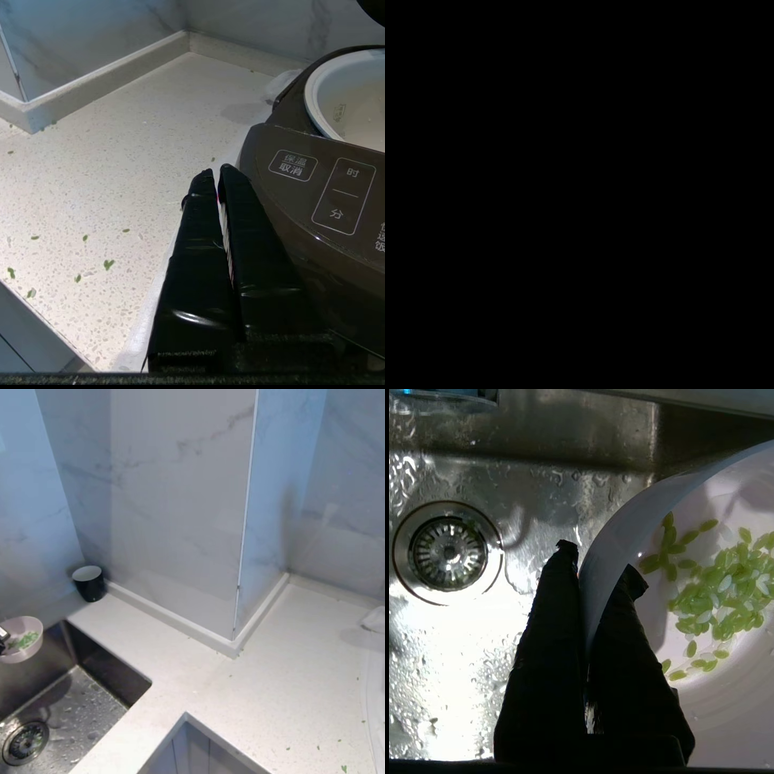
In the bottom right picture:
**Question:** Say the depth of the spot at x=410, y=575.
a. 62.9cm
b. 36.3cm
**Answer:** b

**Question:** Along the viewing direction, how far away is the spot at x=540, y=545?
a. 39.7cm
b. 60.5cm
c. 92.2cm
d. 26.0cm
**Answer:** a

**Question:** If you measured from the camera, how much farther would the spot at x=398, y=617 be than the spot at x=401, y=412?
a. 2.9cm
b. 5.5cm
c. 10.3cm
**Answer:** b

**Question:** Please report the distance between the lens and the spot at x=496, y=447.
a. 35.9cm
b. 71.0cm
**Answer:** a

